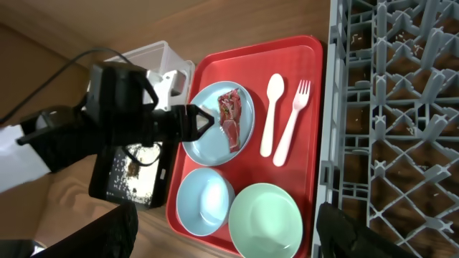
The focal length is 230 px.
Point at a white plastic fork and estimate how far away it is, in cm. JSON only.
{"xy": [302, 97], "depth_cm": 40.9}
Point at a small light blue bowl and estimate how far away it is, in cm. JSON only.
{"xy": [206, 190], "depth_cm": 46.9}
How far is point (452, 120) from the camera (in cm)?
28.5
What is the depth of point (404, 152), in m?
0.30
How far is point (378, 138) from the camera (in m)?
0.32
